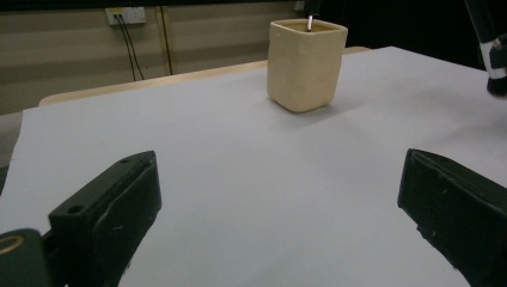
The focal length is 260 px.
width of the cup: 9.5cm
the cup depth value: 31.8cm
